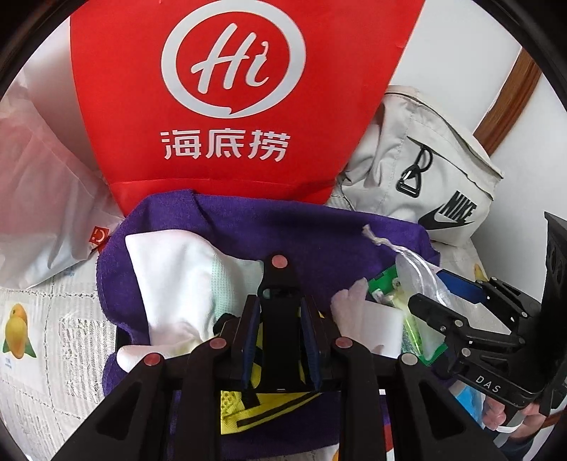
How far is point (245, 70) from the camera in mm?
96

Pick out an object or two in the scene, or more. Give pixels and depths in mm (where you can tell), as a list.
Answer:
- purple towel [319, 234]: 226 mm
- white cloth [177, 277]: 131 mm
- red paper bag [227, 89]: 105 mm
- white plastic bag [35, 184]

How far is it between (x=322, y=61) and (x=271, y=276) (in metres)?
0.141

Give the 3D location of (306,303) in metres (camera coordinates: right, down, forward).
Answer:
(0.014, 0.030, 0.109)

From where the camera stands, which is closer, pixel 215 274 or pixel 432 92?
pixel 215 274

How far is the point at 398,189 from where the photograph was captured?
21.9 cm

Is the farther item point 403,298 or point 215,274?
point 403,298

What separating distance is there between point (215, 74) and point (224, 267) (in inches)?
4.94

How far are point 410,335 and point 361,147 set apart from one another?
0.209 m

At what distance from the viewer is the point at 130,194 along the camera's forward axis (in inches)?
6.46

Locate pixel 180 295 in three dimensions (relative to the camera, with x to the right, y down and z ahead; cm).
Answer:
(-6.5, 3.2, 13.0)

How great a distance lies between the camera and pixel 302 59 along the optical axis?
0.306 ft

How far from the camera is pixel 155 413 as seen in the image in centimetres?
4.2

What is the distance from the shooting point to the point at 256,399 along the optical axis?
11.6 centimetres

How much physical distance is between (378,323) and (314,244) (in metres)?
0.103

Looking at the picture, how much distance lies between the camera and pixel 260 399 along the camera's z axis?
117 mm

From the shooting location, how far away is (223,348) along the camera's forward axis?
75 mm

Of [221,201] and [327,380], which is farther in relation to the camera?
[221,201]
